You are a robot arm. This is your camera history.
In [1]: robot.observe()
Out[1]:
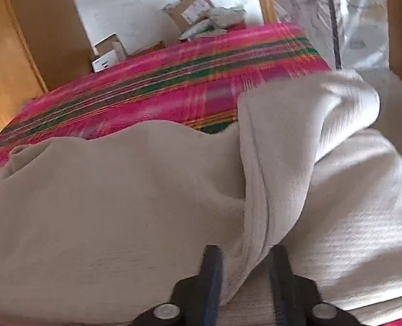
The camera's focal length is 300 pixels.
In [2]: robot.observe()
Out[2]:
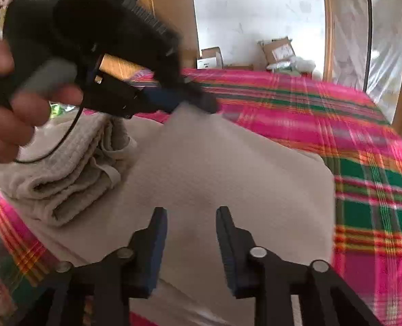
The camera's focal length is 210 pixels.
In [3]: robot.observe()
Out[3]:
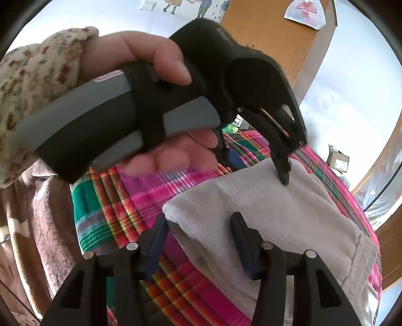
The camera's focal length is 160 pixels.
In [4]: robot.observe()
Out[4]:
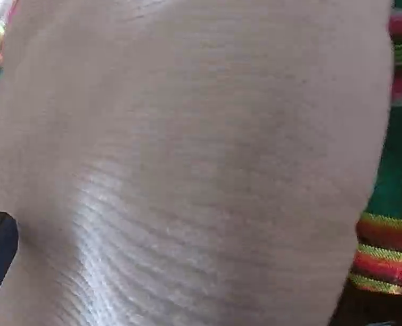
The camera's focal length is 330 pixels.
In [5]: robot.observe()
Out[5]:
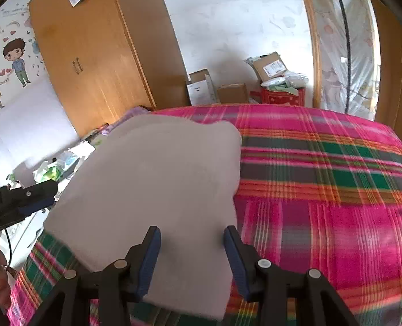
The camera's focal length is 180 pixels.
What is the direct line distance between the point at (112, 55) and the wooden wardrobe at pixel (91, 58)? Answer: 161 mm
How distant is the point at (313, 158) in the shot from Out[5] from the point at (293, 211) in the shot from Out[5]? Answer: 108 mm
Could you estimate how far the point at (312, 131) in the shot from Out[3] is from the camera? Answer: 1118 mm
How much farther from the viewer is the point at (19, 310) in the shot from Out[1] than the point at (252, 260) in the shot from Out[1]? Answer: 38 mm
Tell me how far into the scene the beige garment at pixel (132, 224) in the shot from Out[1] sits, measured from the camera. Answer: 219 mm
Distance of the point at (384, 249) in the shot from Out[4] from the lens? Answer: 111 mm
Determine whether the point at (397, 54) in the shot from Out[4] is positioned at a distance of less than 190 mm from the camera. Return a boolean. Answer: True
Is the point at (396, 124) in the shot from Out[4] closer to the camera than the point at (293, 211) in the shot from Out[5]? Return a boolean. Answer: True
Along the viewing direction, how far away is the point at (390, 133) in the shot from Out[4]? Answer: 119 mm
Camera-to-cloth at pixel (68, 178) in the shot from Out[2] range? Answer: 180 mm
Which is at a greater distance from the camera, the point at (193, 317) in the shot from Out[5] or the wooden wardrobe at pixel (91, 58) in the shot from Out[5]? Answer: The wooden wardrobe at pixel (91, 58) in the shot from Out[5]
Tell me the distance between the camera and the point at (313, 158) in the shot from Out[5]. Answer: 228 mm
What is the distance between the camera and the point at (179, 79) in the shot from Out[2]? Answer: 150 mm
